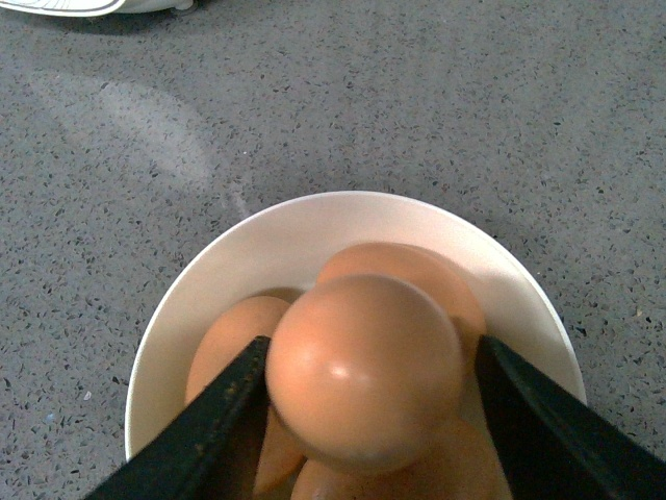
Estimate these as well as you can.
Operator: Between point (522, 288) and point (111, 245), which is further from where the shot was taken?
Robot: Point (111, 245).
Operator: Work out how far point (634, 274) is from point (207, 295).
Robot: Roughly 6.4in.
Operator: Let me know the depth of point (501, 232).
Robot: Roughly 7.0in.
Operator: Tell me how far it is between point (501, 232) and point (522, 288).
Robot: Roughly 2.6in.
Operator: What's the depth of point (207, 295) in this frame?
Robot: Roughly 5.1in.
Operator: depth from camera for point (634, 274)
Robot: Roughly 6.5in.
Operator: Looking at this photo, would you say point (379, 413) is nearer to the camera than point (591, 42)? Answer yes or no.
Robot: Yes.
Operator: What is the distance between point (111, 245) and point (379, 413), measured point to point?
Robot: Roughly 6.4in.
